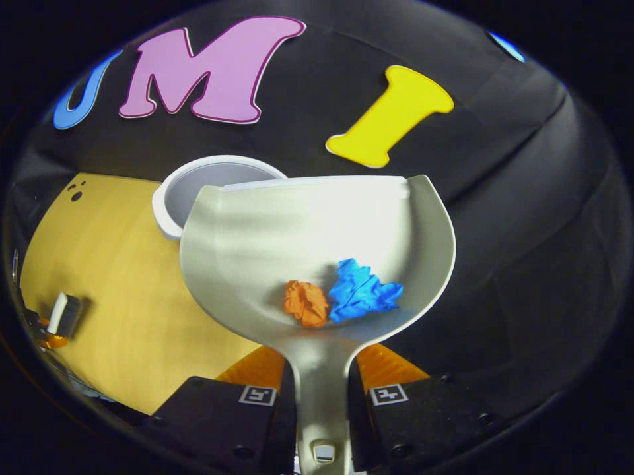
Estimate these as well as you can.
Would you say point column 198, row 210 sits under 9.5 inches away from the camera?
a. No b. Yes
b.
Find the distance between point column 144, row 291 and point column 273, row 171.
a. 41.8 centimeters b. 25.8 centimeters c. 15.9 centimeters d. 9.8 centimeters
a.
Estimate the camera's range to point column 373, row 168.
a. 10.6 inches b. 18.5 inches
b.
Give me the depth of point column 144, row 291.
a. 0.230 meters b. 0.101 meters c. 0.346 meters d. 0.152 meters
c.
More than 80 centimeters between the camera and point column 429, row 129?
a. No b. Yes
a.
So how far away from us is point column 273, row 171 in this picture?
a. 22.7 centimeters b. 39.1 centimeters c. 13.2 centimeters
b.
